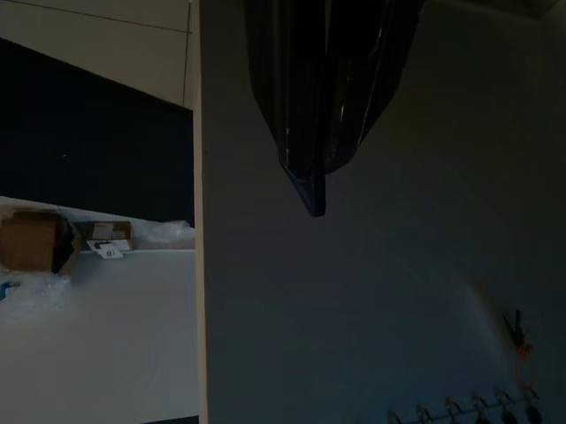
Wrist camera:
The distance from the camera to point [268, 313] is 37.2 cm.
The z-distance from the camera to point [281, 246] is 41.5 cm.
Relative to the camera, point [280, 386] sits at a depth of 34.1 cm.
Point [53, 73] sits 103.1 cm from the camera.
